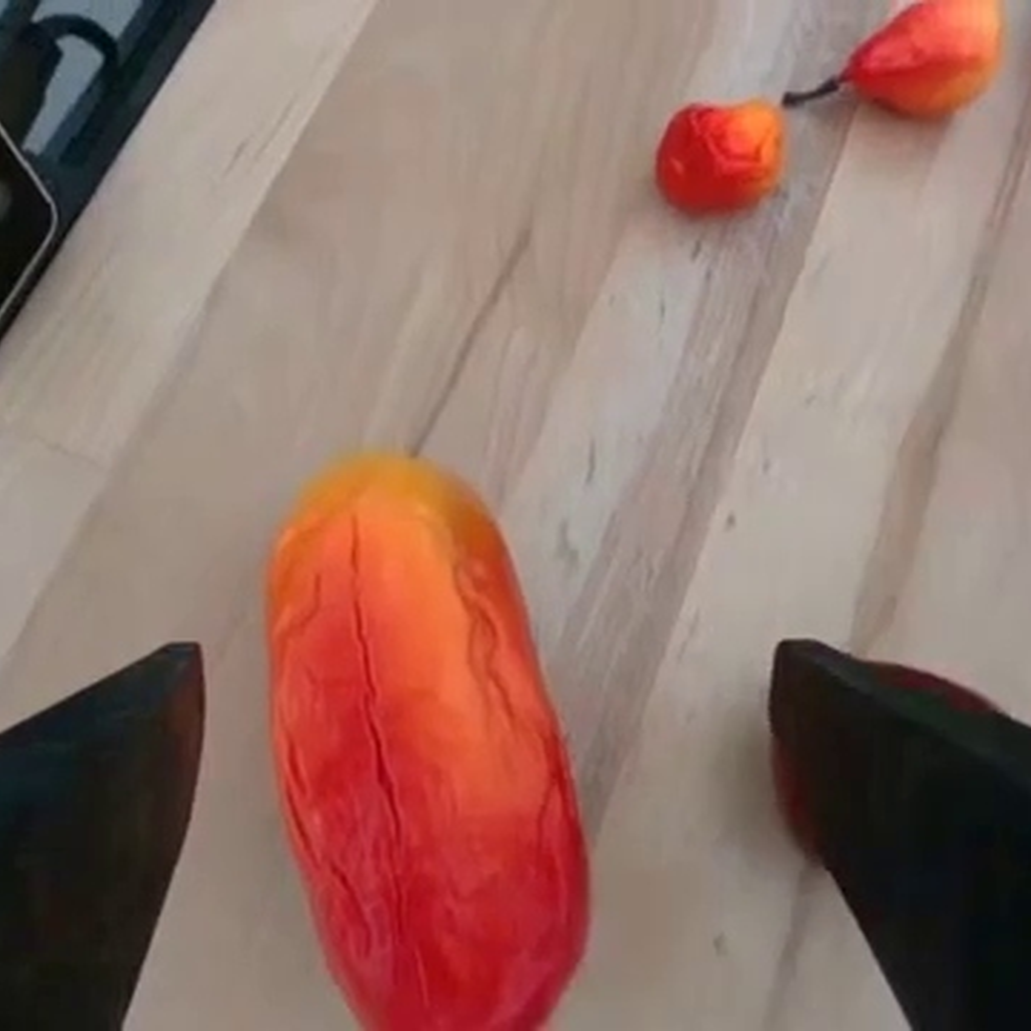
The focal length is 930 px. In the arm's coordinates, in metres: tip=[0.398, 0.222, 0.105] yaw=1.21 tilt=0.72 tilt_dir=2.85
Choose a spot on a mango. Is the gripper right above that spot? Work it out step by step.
Mango: at (422, 748)
Where the gripper would land: (477, 739)
Offset right in the picture ≈ -0.010 m
Offset up in the picture ≈ -0.002 m
Picture right, in the arm's axes = (cos(yaw), sin(yaw)) = (cos(1.21), sin(1.21)) = (0.353, 0.936)
Picture up, in the arm's axes = (-sin(yaw), cos(yaw)) = (-0.936, 0.353)
Move = offset right · picture right + offset up · picture up = -0.010 · (0.353, 0.936) + (-0.002) · (-0.936, 0.353) = (-0.002, -0.010) m
Target = tip + move = (0.398, 0.222) + (-0.002, -0.010) = (0.396, 0.212) m
Length of the move = √((-0.002)² + (-0.010)²) = 0.010 m
Lined up (within 0.02 m)? 0.010 < 0.02, so yes
